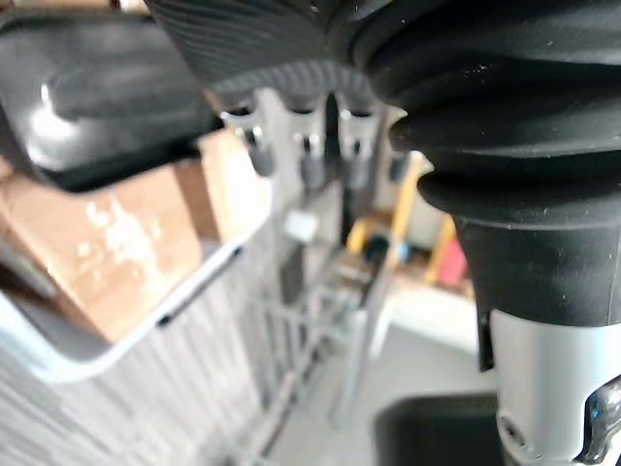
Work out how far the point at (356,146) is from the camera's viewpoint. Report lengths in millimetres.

147 millimetres

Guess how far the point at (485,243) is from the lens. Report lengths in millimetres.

73 millimetres

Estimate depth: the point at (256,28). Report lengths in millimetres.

75 millimetres

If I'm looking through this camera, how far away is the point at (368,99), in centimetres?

10.7 centimetres

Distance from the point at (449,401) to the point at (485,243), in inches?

4.7 inches

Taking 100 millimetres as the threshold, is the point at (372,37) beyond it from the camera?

No

